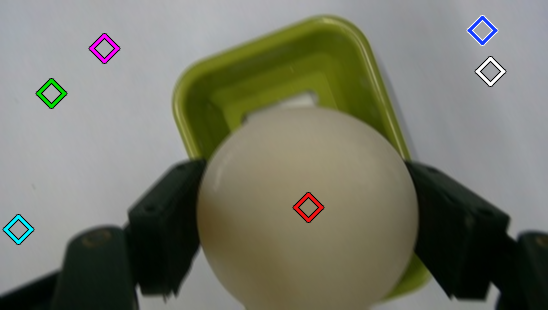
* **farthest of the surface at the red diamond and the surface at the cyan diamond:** The surface at the cyan diamond
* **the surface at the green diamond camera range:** 164 mm
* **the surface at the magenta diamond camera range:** 162 mm
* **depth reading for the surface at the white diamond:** 153 mm
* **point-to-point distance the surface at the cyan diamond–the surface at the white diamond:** 287 mm
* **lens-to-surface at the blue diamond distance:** 152 mm
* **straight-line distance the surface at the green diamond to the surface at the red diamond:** 174 mm
